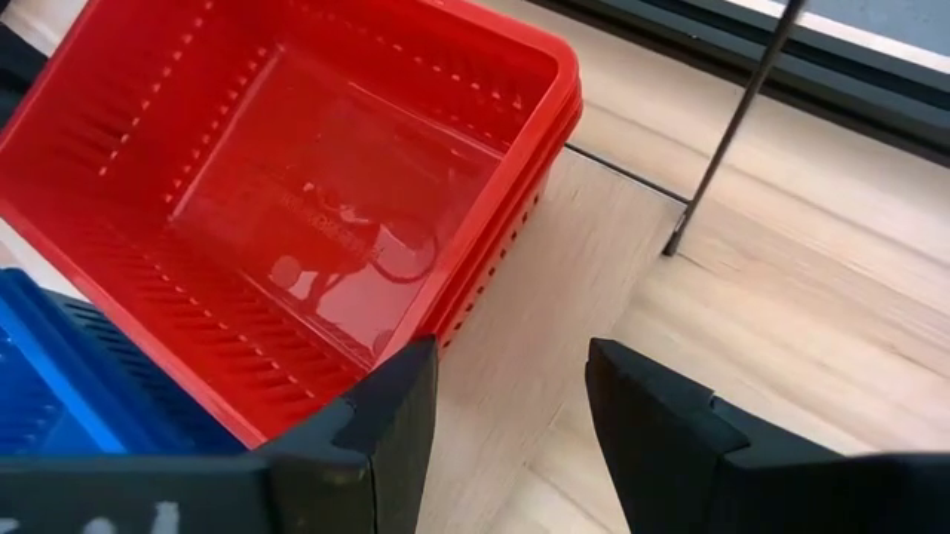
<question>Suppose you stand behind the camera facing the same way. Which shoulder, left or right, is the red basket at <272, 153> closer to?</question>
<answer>left</answer>
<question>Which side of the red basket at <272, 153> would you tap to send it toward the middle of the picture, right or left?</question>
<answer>left</answer>
